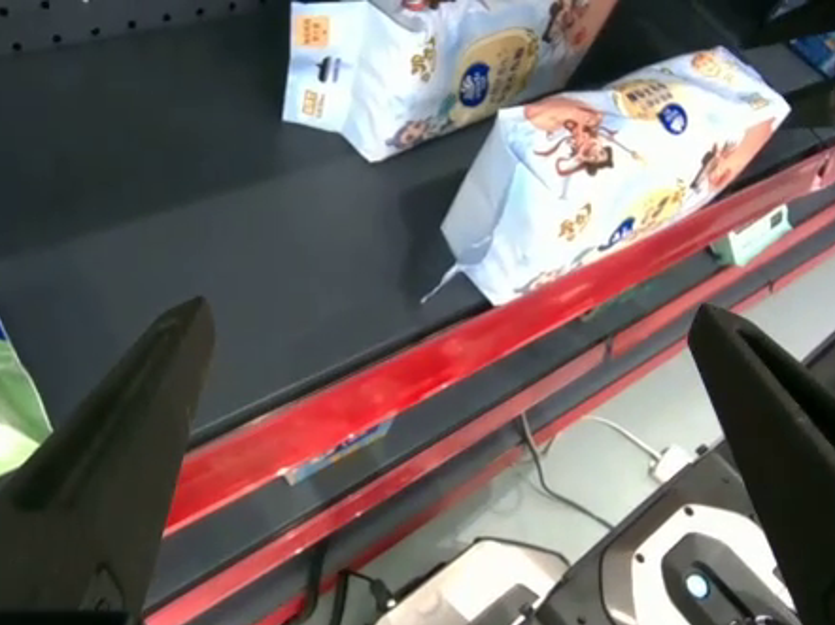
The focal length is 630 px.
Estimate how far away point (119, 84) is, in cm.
41.0
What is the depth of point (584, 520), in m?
1.310
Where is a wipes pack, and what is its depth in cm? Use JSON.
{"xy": [407, 67], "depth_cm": 36.4}
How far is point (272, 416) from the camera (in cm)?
33.4
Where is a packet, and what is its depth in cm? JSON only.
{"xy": [605, 161], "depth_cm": 33.6}
